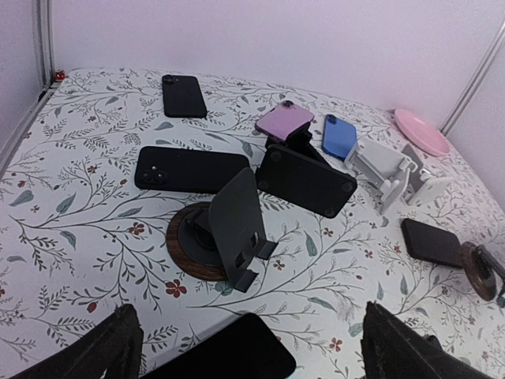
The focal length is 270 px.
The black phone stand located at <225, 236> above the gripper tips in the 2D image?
yes
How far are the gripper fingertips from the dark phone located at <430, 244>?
378mm
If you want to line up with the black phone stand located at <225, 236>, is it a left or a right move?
left
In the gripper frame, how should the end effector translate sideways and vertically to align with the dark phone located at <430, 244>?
right by 278mm, then down by 143mm
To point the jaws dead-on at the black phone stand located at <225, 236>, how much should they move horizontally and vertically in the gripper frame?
left by 21mm, then down by 43mm
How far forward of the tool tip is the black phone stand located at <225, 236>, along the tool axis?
115mm
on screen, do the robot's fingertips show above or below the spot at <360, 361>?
above
